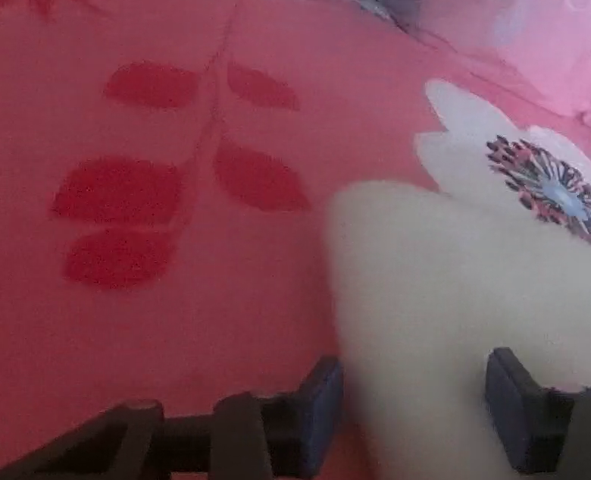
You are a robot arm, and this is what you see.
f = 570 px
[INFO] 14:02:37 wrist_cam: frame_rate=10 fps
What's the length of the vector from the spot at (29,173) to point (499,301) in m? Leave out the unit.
0.173
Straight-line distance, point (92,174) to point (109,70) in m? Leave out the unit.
0.086
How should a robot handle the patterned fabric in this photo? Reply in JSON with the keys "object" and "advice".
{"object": "patterned fabric", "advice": "Pinch it gently and lift slowly so it does not snag or tear."}
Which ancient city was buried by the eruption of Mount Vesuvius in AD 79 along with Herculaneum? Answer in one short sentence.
The city of Pompeii was buried along with Herculaneum.
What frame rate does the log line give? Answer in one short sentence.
The log line gives a frame rate of 10 fps.
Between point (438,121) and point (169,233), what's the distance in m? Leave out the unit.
0.253
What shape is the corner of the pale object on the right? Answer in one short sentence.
The corner of the pale object is rounded.
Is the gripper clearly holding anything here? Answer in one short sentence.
No, nothing is clearly held between the gripper's dark jaws, though a pale object lies close to them.
